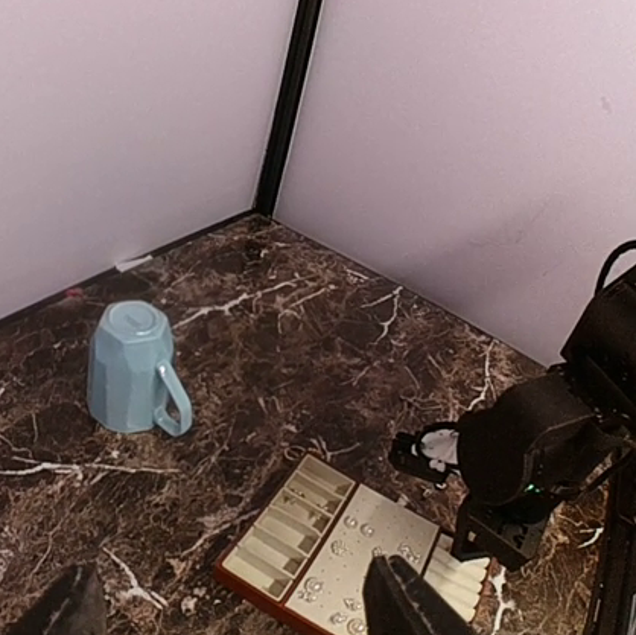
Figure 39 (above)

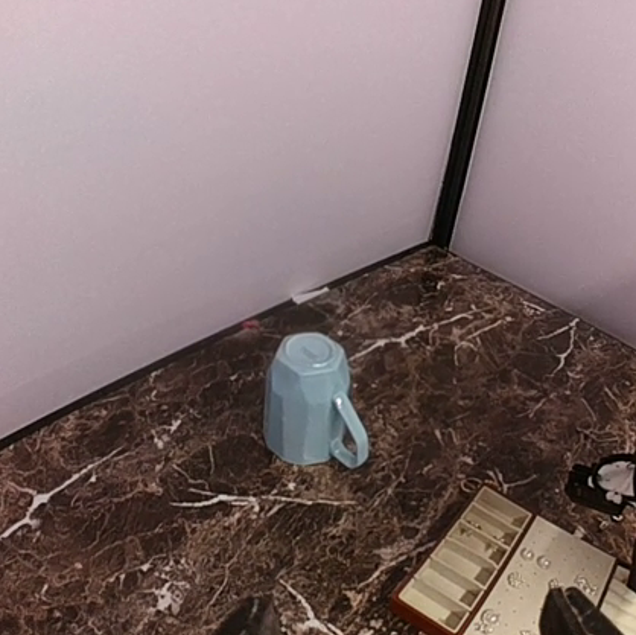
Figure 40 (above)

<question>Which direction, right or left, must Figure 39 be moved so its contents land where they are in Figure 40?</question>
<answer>right</answer>
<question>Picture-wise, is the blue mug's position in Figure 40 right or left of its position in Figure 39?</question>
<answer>right</answer>
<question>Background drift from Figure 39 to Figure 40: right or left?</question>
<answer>right</answer>
